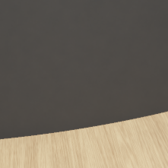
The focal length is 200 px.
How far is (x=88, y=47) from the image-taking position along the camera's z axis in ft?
0.76

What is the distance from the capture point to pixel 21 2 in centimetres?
18.0

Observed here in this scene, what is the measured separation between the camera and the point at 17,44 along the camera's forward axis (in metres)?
0.21

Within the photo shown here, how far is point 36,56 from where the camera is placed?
0.735 feet

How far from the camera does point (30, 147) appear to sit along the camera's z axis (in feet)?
0.98

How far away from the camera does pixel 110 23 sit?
0.717 feet

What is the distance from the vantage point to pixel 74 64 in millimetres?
243
